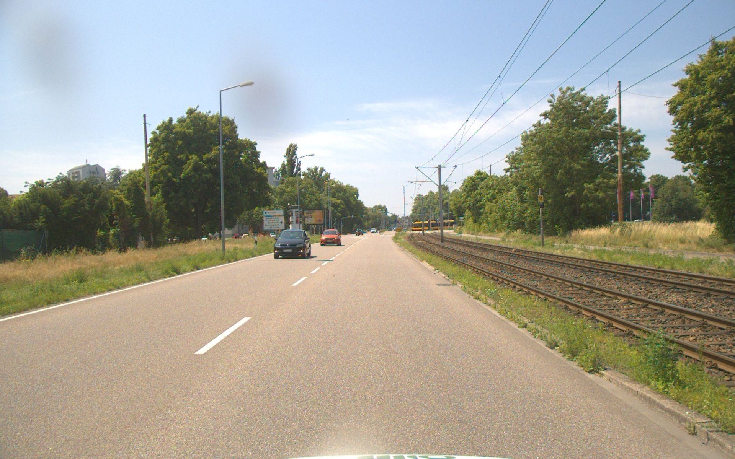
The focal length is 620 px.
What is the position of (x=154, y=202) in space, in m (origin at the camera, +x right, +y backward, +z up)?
(-19.70, -55.57, 2.02)

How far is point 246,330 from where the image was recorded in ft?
30.9

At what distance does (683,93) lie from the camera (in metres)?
30.5

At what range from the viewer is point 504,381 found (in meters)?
6.35

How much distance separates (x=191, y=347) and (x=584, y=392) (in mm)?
4855

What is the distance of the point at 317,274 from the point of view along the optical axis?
69.9 ft

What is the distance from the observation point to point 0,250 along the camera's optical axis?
2997cm

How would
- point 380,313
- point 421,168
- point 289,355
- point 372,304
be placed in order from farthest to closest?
point 421,168, point 372,304, point 380,313, point 289,355

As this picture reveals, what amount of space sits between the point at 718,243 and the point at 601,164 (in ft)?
76.2

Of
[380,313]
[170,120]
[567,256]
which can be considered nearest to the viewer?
[380,313]

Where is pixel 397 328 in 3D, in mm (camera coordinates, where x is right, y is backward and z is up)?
(380, -9614, -1523)

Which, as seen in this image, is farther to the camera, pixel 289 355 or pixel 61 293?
pixel 61 293

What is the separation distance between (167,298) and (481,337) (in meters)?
8.15

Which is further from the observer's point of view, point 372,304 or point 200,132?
point 200,132

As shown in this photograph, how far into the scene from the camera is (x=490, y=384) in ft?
20.1

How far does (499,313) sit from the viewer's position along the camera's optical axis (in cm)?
1129

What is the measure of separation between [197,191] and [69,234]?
3193 cm

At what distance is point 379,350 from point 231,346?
1.96 metres

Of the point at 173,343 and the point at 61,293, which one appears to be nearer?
the point at 173,343

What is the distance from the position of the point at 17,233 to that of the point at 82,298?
22097mm

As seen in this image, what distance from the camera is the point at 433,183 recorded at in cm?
6181

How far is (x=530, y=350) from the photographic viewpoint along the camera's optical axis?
309 inches

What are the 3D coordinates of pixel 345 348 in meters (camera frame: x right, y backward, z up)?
(-0.36, -7.94, -1.50)
